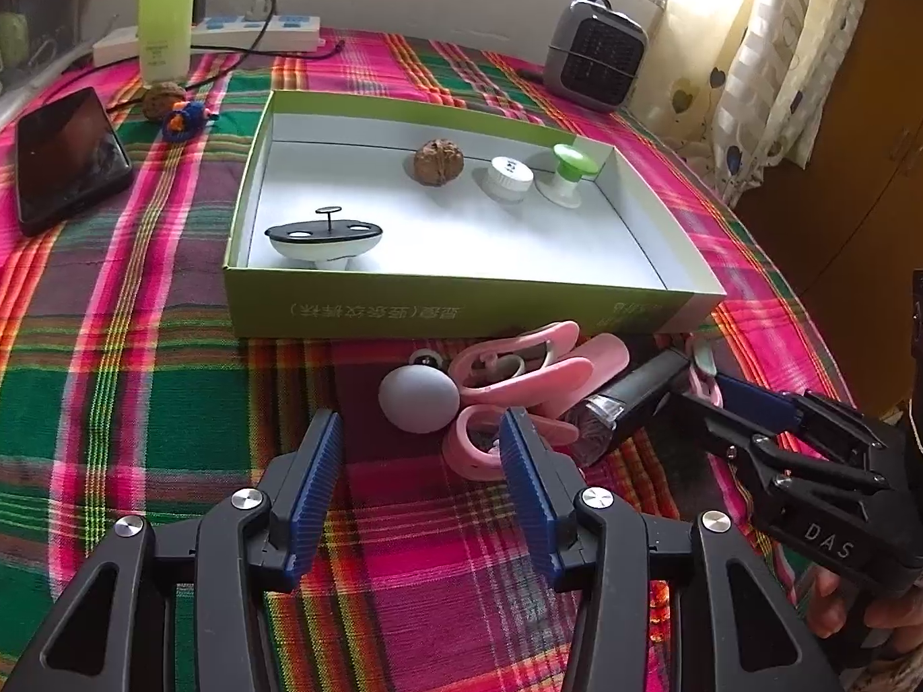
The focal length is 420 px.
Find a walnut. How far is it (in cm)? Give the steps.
Location: (440, 160)
Edges: (414, 174), (461, 150)
Apparent size = √((461 − 414)² + (174 − 150)²) = 53 px
Real size ≈ 2.9 cm
Distance = focal length × real size ÷ apparent size = 420 × 2.9 ÷ 53 = 23.0 cm
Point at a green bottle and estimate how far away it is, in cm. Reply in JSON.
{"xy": [175, 54], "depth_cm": 24.1}
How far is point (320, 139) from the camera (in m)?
0.23
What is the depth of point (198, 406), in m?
0.12
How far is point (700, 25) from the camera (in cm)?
47.7
